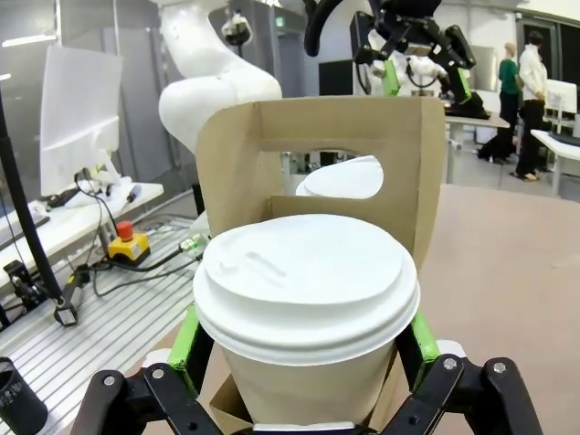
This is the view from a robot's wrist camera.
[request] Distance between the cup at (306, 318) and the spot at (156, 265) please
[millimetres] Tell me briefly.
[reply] They're about 663 mm apart.
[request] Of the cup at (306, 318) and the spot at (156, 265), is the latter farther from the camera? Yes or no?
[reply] Yes
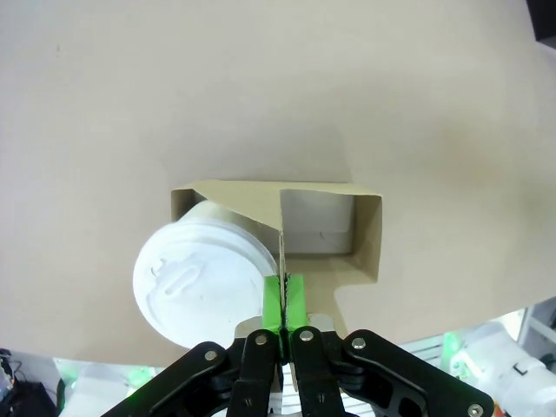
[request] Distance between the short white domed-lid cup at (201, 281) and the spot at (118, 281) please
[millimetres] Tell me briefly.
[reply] They're about 250 mm apart.
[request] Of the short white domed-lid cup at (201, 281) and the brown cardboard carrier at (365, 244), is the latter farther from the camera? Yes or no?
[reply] Yes
